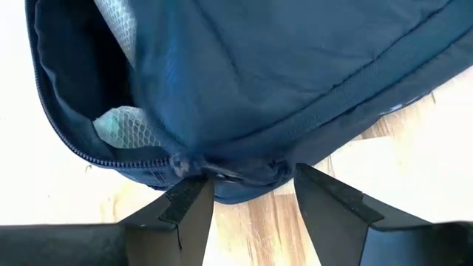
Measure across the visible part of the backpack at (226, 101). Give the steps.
True size ~ 22.4 cm
Edges: (41, 101), (413, 101)
Size in pixels = 413 - 41 = 372 px
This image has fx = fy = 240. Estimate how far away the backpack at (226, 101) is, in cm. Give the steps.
Depth = focal length * true size / size in pixels = 240 * 22.4 / 372 = 14.5 cm
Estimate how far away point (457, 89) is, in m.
0.175
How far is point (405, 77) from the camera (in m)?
0.165
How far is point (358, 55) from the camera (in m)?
0.159
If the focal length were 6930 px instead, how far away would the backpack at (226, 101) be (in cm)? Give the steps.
Depth = focal length * true size / size in pixels = 6930 * 22.4 / 372 = 417.3 cm
